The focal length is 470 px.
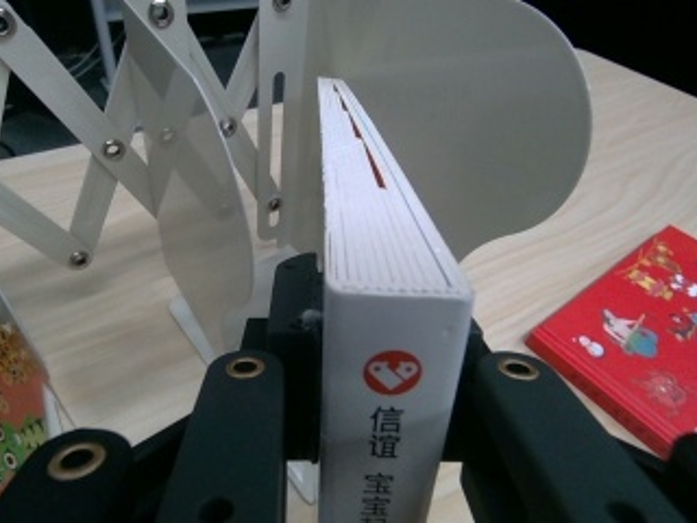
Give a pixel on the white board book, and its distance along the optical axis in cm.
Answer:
[388, 360], 6.4 cm

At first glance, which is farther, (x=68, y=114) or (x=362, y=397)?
(x=68, y=114)

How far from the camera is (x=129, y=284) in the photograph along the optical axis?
0.260 metres

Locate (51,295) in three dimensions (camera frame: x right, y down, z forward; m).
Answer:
(-0.163, 0.019, 0.247)

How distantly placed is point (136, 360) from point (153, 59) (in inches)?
5.72

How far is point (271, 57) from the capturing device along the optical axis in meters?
0.206

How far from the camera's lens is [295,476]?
0.654 feet

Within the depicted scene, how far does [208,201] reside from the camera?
153 millimetres

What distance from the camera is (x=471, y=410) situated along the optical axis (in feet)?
0.251

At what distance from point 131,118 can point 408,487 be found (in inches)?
6.87

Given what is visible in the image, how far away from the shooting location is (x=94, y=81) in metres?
1.740

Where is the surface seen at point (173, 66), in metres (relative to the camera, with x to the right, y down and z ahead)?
(-0.052, -0.058, 0.137)

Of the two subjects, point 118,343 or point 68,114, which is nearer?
point 68,114

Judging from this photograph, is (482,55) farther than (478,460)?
Yes

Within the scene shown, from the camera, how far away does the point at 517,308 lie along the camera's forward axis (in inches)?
11.46

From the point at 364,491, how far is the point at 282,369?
0.024 m

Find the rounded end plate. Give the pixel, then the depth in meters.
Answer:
[491,120], 0.161 meters

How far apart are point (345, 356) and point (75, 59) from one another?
7.202 ft

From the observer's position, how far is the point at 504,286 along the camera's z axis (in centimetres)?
30.4
